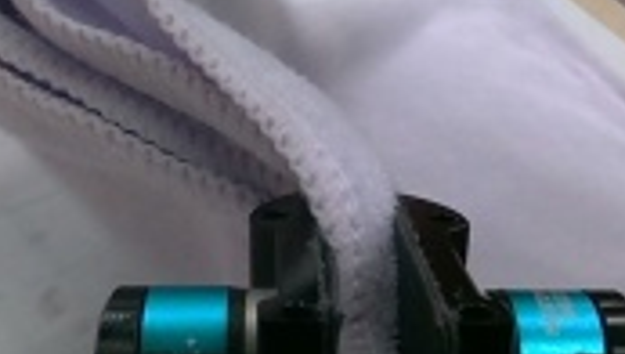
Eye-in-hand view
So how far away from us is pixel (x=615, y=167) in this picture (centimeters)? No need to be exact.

34 centimeters

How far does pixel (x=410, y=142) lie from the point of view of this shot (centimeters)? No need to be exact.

31 centimeters

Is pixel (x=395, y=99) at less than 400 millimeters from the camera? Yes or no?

Yes

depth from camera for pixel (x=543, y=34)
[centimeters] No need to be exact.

42 centimeters

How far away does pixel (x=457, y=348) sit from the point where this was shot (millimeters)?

76 millimeters

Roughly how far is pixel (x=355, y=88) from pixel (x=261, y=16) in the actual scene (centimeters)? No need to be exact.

5 centimeters

